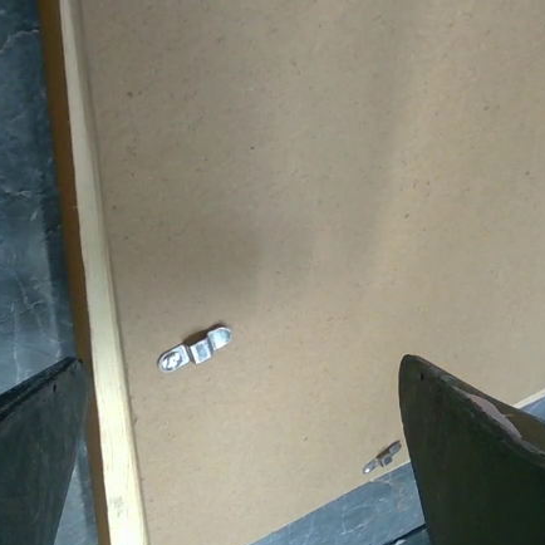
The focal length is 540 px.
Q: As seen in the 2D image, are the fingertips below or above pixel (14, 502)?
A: above
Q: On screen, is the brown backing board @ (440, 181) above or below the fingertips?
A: above
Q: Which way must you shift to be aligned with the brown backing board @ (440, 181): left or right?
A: right
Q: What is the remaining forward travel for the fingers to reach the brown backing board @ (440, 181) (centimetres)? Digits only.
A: 6
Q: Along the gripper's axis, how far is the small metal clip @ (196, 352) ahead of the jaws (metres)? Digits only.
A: 0.01
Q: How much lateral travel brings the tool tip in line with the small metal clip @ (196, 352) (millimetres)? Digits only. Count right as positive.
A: -13
